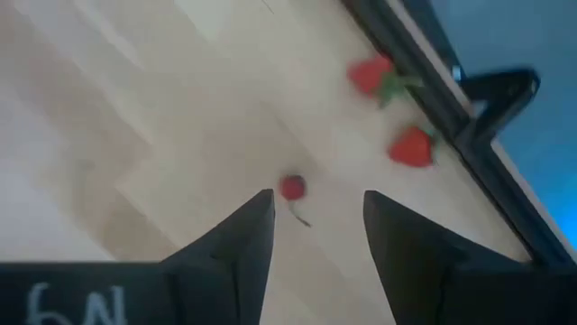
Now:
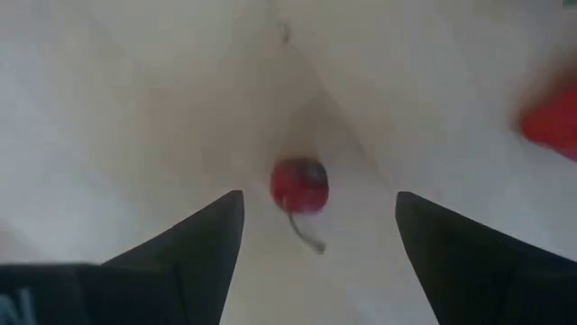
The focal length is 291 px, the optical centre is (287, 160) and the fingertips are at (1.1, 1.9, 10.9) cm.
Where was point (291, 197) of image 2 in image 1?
[291, 194]
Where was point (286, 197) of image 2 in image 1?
[288, 195]
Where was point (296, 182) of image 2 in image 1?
[292, 187]
